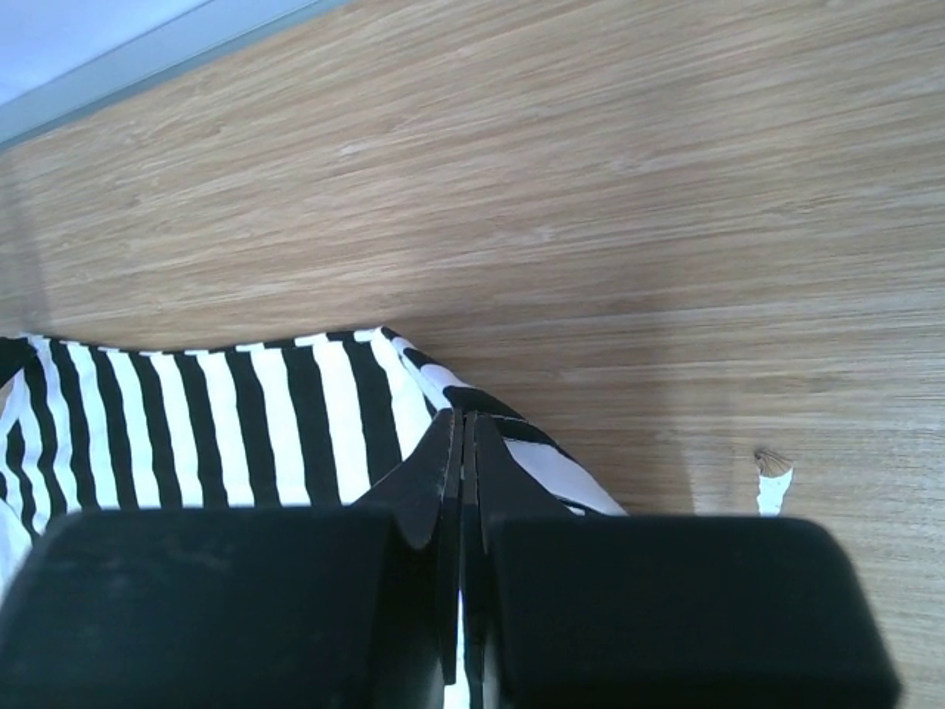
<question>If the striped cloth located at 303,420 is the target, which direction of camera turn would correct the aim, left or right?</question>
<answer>Left</answer>
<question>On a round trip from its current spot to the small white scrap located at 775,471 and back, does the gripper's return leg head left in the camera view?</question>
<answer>Yes</answer>
